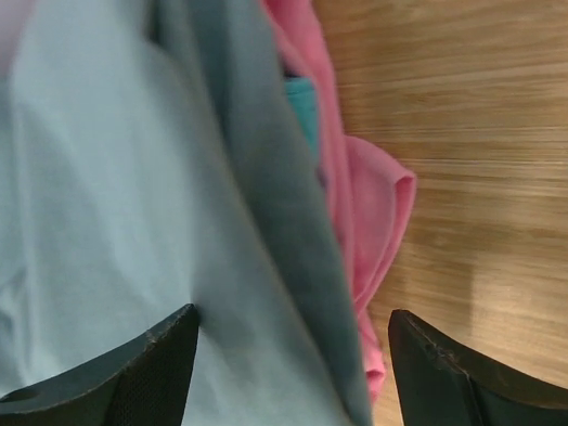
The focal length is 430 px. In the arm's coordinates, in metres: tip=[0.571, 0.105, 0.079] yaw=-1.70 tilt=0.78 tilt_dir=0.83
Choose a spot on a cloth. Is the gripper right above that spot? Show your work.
Cloth: pixel (138, 183)
Where the gripper would land: (297, 314)
Offset right in the picture: about -0.056 m
Offset up in the picture: about 0.041 m
Picture right, in the arm's axes = (cos(yaw), sin(yaw)) = (cos(-1.70), sin(-1.70)) = (-0.129, -0.992)
Picture up, in the arm's axes = (-sin(yaw), cos(yaw)) = (0.992, -0.129)
Move = offset right * picture right + offset up * picture up = -0.056 * (-0.129, -0.992) + 0.041 * (0.992, -0.129) = (0.048, 0.050) m
Goal = tip + move = (0.571, 0.105) + (0.048, 0.050) = (0.619, 0.155) m
Distance to move = sqrt(0.048^2 + 0.050^2) = 0.069 m
Lined up (within 0.02 m)? 0.069 >= 0.02, so no
